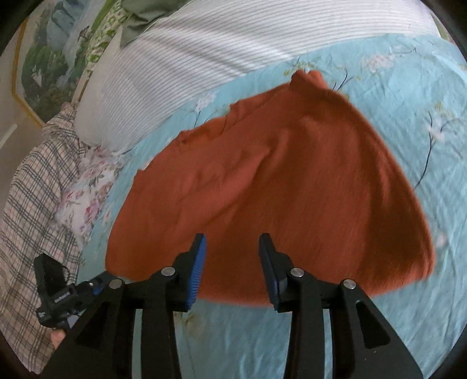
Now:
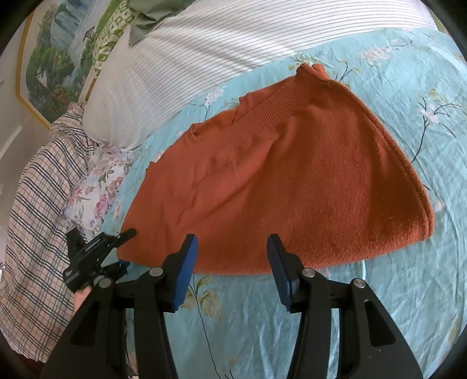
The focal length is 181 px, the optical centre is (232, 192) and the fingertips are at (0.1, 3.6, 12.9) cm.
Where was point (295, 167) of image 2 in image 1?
[285, 189]
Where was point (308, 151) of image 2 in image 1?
[301, 170]
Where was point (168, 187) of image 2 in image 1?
[155, 197]
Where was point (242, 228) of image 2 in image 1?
[226, 253]
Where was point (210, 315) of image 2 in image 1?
[193, 336]
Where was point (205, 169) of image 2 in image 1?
[191, 183]
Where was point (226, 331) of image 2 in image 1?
[208, 355]
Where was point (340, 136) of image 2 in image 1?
[336, 156]
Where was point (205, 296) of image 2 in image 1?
[189, 318]
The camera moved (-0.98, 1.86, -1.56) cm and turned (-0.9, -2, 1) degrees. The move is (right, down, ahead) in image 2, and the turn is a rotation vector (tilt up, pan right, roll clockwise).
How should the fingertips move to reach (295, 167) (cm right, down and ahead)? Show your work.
In image 1: (285, 189)
Lens distortion: too large to triangulate
Depth by eye ≈ 17.5 cm
Right of the camera ≈ 6.4 cm
Down from the camera ≈ -2.5 cm
From the fingertips = (right, down, depth) - fingertips = (6.4, -2.5, 17.5) - (0.1, 3.6, 12.9) = (6.3, -6.1, 4.6) cm
Between the fingers? no
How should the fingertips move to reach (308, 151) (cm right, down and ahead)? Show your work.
In image 1: (301, 170)
Lens distortion: too large to triangulate
Depth by eye ≈ 17.2 cm
Right of the camera ≈ 7.9 cm
Down from the camera ≈ -4.3 cm
From the fingertips = (right, down, depth) - fingertips = (7.9, -4.3, 17.2) - (0.1, 3.6, 12.9) = (7.8, -7.9, 4.3) cm
Between the fingers? no
